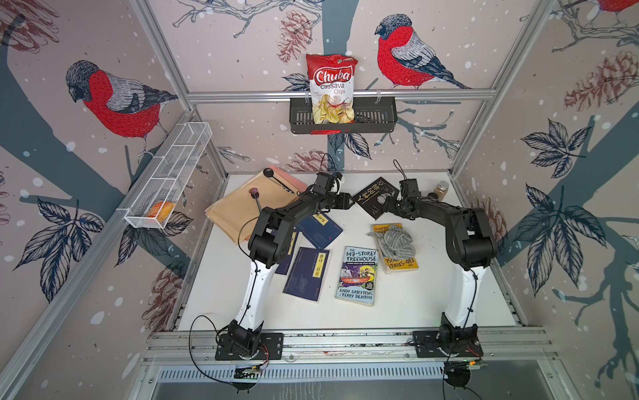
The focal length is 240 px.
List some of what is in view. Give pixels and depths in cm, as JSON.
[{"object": "colourful treehouse book", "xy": [358, 266], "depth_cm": 89.0}, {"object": "red cassava chips bag", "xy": [331, 89], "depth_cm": 83.4}]
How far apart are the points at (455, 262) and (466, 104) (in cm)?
74.2
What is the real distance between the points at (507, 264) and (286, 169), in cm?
104.6
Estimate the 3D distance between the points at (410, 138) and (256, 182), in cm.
77.6
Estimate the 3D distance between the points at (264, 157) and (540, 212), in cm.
112.9
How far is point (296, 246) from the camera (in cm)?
93.8
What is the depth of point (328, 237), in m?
0.985
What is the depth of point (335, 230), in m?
0.996
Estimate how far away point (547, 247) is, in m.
0.758
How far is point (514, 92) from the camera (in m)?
0.889
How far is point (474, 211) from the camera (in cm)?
59.3
